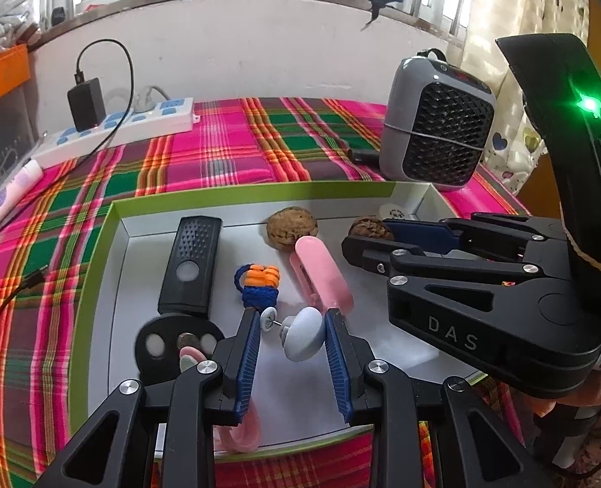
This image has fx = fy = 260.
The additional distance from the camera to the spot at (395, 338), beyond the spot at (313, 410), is 31 millimetres.
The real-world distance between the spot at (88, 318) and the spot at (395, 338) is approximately 167 millimetres.
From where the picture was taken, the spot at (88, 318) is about 95 millimetres away.
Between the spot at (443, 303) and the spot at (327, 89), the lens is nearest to the spot at (443, 303).
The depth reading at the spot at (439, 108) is 181 millimetres.
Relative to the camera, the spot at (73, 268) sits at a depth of 138 millimetres.
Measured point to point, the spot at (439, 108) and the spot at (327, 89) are 353 millimetres apart.
